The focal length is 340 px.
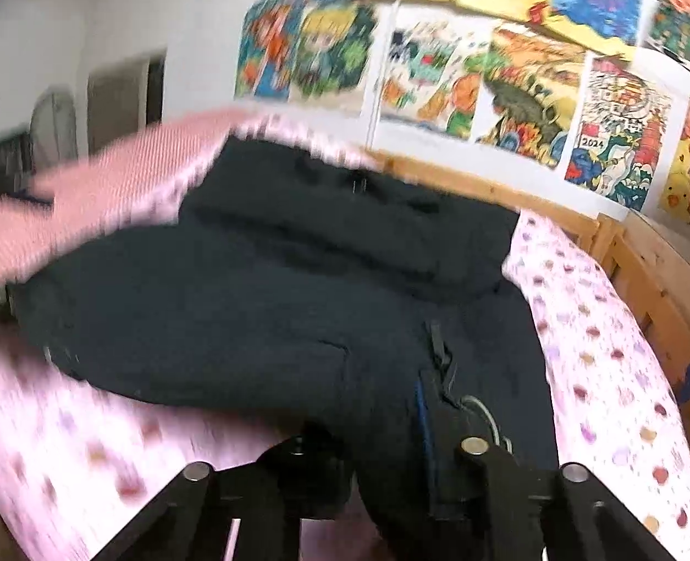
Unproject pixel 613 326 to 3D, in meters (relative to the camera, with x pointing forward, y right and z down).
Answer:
(0.293, 0.303, 0.050)

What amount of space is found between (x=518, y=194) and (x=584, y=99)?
1.092 ft

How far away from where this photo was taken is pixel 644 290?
18.16 inches

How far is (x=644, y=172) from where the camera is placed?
597 mm

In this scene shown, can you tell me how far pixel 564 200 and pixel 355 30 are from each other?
767 mm

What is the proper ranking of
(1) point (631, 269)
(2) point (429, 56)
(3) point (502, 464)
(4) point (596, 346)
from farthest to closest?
(2) point (429, 56), (1) point (631, 269), (4) point (596, 346), (3) point (502, 464)

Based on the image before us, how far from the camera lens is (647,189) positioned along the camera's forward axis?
61.0cm

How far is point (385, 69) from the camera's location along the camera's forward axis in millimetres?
819

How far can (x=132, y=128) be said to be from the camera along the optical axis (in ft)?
4.21

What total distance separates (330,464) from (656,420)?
0.940 feet

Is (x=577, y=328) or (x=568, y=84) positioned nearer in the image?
(x=577, y=328)

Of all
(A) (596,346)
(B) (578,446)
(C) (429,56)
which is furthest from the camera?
(C) (429,56)

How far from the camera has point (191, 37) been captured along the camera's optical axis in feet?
3.35

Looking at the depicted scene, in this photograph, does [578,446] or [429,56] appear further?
[429,56]

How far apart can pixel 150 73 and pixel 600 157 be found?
1.76 metres

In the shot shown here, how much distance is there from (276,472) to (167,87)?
65.01 inches

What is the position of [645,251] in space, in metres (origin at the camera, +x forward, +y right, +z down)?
(0.503, 0.627, -0.070)

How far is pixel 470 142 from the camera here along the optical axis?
2.695 feet

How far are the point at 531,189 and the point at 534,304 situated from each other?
0.61m

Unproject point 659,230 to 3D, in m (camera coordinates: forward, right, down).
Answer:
(0.510, 0.700, -0.124)

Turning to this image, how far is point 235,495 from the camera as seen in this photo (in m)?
0.06

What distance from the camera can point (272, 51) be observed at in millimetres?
924
